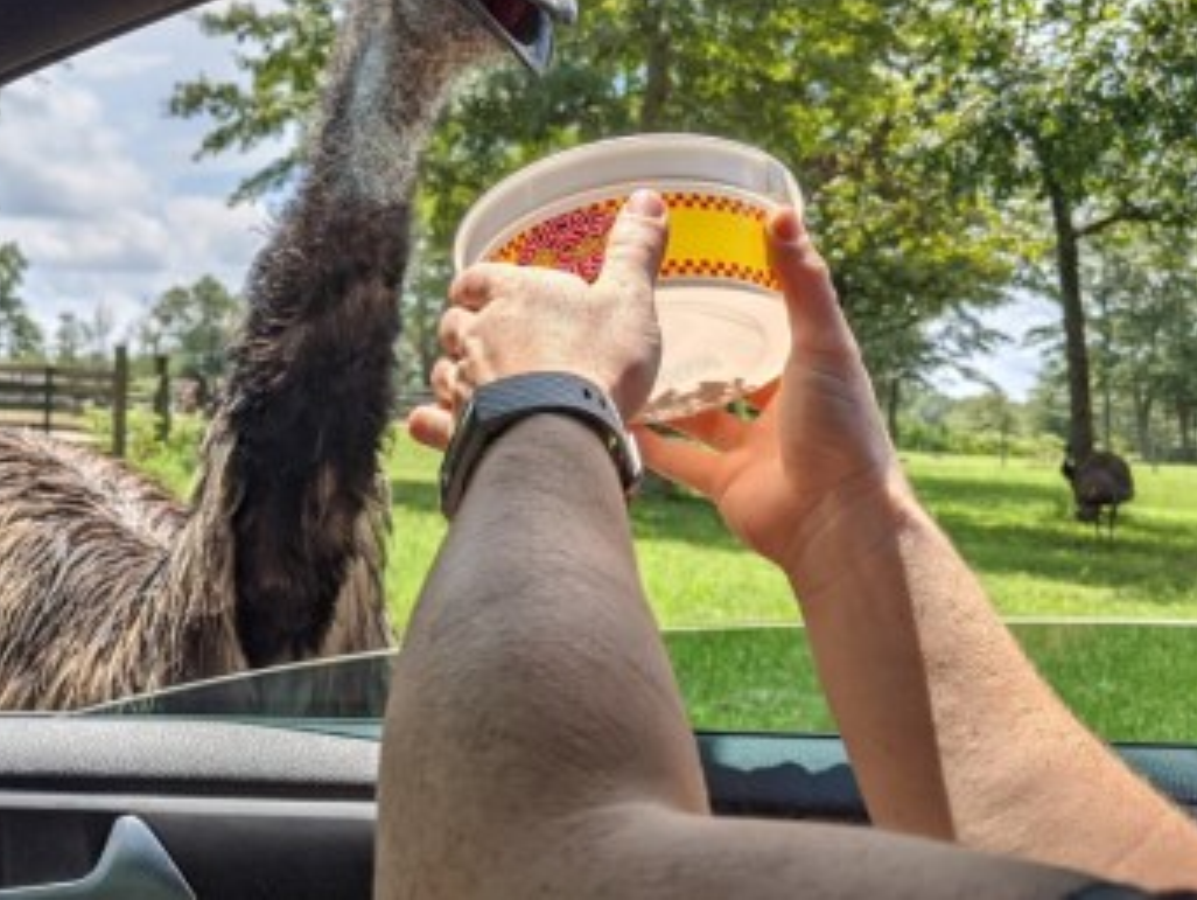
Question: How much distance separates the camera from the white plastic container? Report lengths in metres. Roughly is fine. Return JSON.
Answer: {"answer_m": 1.4}

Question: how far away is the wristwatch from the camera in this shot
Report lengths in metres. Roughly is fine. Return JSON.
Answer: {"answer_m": 1.2}

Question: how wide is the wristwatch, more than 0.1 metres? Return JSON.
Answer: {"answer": false}

